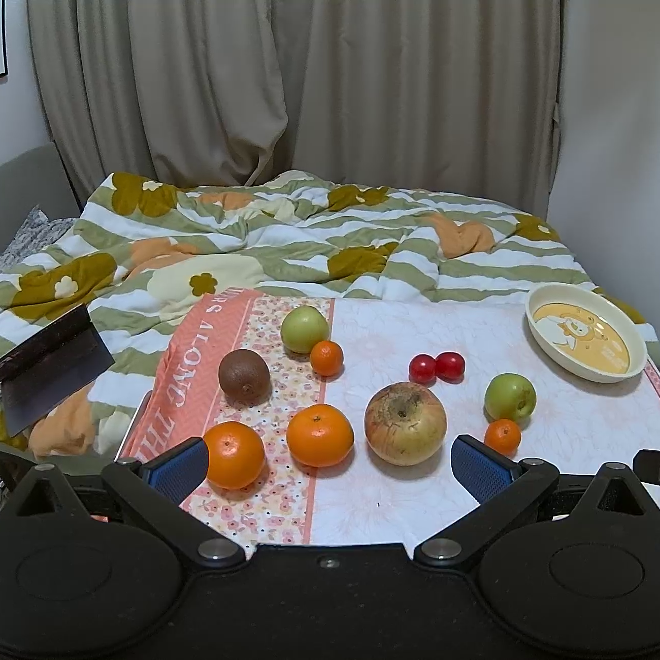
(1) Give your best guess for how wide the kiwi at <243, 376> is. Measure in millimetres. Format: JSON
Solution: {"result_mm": 51}
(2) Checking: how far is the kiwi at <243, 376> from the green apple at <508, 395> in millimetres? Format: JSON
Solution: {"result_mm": 256}
